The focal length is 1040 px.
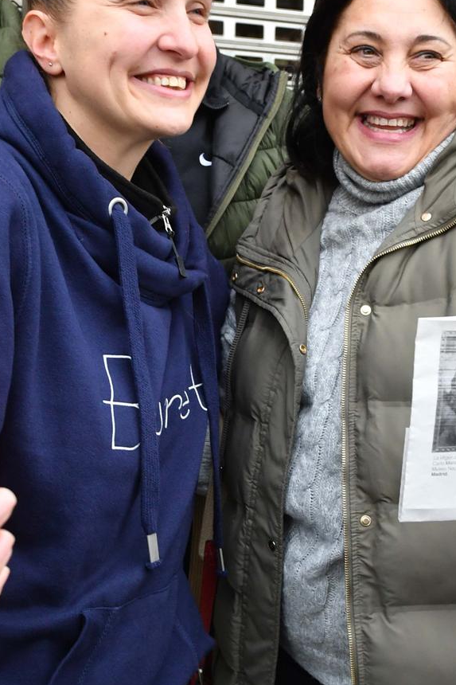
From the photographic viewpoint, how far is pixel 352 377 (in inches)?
64.3

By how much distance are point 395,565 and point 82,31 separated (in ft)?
3.03

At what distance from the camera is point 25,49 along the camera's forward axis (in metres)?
1.65

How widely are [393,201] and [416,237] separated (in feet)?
0.61

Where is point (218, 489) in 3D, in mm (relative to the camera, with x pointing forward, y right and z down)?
(1769, -16, 248)

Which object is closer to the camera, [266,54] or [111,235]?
[111,235]

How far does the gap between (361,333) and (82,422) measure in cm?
51

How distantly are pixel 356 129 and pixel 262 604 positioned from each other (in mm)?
840

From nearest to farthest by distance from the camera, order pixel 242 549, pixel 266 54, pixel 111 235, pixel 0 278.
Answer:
pixel 0 278, pixel 111 235, pixel 242 549, pixel 266 54

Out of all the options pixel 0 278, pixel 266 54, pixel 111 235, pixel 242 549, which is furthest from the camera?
pixel 266 54

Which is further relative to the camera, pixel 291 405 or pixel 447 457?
pixel 291 405

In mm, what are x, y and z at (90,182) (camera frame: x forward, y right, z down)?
(1415, -187, -216)

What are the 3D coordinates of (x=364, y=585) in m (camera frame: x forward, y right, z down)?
(1.61, 0.21, 0.37)

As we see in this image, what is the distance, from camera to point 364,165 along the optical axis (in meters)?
1.82

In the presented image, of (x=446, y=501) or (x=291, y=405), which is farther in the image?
(x=291, y=405)

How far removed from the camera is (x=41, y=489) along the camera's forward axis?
130 centimetres

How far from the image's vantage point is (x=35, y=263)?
4.26 feet

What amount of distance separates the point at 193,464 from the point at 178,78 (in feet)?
1.92

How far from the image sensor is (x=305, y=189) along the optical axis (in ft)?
6.42

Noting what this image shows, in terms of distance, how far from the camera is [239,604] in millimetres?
1789

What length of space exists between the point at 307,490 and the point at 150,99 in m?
0.67

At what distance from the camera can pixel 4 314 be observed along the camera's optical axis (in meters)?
1.23

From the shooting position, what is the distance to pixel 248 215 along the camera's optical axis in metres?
2.10
